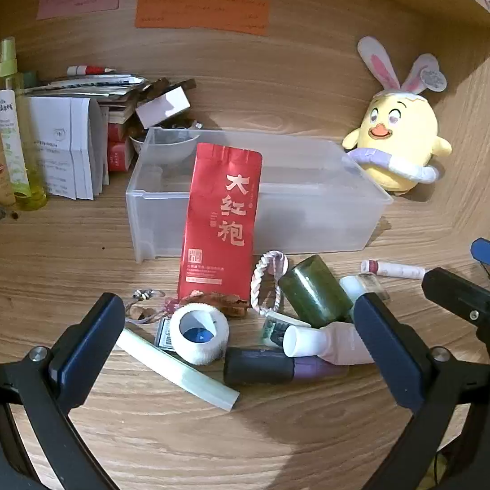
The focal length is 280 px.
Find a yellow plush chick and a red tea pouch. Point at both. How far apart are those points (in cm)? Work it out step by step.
Yellow plush chick: pixel (400, 124), depth ≈ 36.0 cm
Red tea pouch: pixel (216, 262), depth ≈ 20.4 cm
Difference across the image ≈ 32.2 cm
Depth difference = 36.0 - 20.4 = 15.6 cm
Total distance = √(difference across the image² + depth difference²) = √(32.2² + 15.6²) = 35.8 cm
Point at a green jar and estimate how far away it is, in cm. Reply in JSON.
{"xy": [310, 288], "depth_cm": 19.9}
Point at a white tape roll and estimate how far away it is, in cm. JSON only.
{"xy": [198, 326], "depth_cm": 18.1}
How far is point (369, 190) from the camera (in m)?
0.29
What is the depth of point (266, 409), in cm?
15.3
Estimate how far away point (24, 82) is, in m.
0.30
